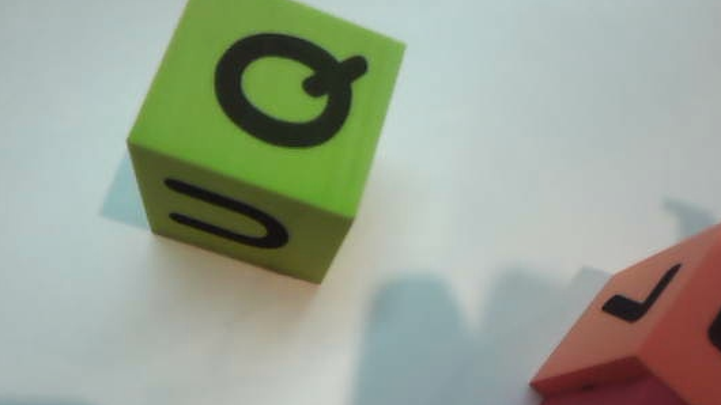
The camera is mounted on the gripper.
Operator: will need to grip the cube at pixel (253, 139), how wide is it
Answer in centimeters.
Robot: 5.2 cm
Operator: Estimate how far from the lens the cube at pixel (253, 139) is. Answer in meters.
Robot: 0.139 m
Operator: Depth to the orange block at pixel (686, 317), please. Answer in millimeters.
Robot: 151 mm
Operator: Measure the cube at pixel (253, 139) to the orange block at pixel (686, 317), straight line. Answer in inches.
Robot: 4.4 in
